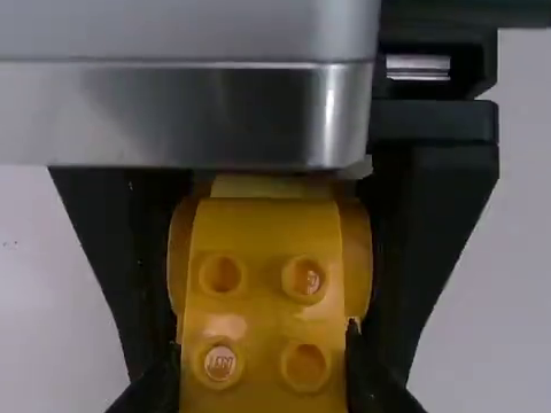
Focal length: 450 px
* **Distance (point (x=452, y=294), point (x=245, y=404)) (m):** 0.093
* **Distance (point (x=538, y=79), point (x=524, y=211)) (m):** 0.061
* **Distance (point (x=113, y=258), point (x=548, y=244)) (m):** 0.142
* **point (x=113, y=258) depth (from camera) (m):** 0.101
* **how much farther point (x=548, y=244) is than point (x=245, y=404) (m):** 0.073
